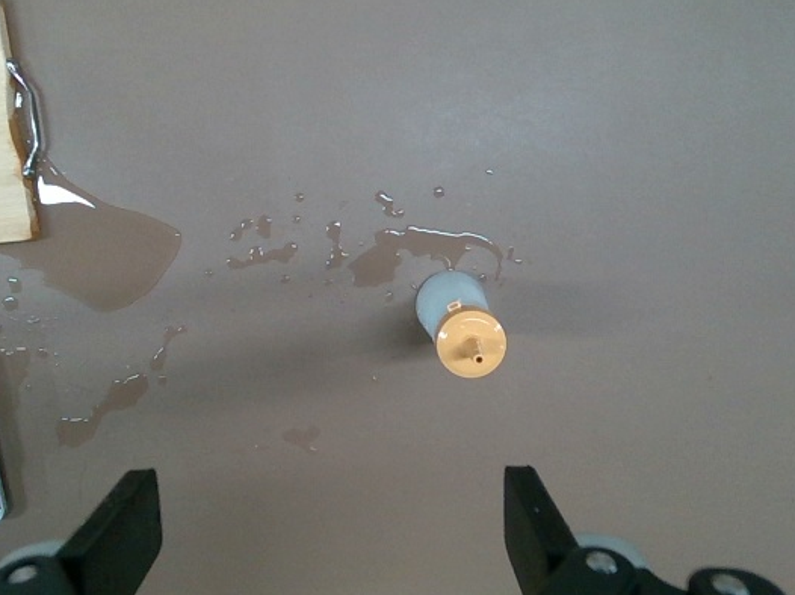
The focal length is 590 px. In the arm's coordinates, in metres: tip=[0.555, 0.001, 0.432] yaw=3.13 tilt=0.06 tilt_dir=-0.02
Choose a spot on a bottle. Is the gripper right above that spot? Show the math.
Bottle: at (460, 323)
Where the gripper would land: (381, 270)
Error right in the picture ≈ 0.064 m
Error up in the picture ≈ -0.020 m
Picture right, in the arm's axes = (cos(yaw), sin(yaw)) = (cos(3.13), sin(3.13)) = (-1.000, 0.012)
Picture up, in the arm's axes = (-sin(yaw), cos(yaw)) = (-0.012, -1.000)
Move = error right × picture right + error up × picture up = 0.064 × (-1.000, 0.012) + (-0.020) × (-0.012, -1.000) = (-0.064, 0.021) m
Goal = tip + move = (0.555, 0.001) + (-0.064, 0.021) = (0.491, 0.022) m
Distance to move = √((-0.064)² + 0.021²) = 0.067 m
Lined up (within 0.02 m)? 0.067 ≥ 0.02, so no
